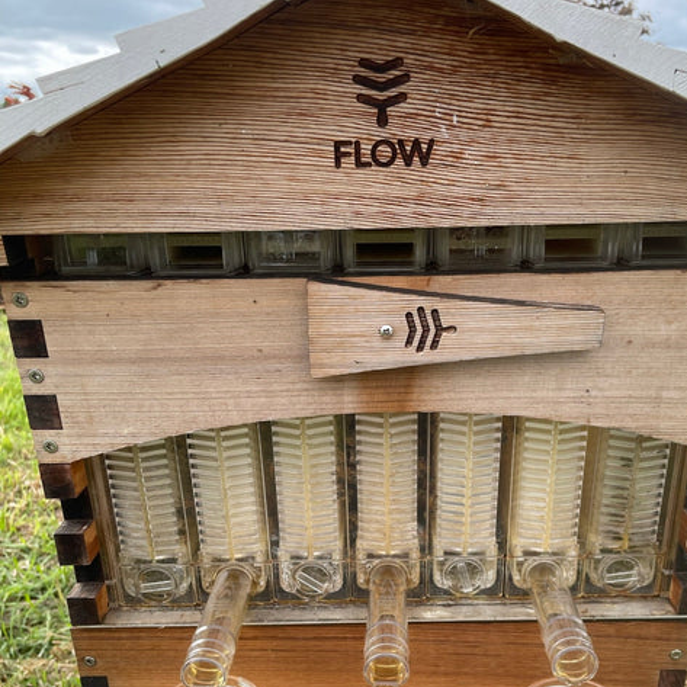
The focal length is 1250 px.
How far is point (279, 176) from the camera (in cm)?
63.8
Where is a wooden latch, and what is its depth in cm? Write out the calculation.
Position in the image: (435, 323)
Opposite edges: (310, 326), (603, 323)
Size in pixels = √((603 - 310)² + (326 - 323)²) = 293 px
Actual size ≈ 15.6 cm
Distance = focal length × actual size / size in pixels = 1250 × 15.6 / 293 = 66.6 cm
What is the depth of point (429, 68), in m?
0.62
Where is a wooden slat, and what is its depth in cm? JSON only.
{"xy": [265, 356], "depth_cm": 67.6}
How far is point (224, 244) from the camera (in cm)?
67.9
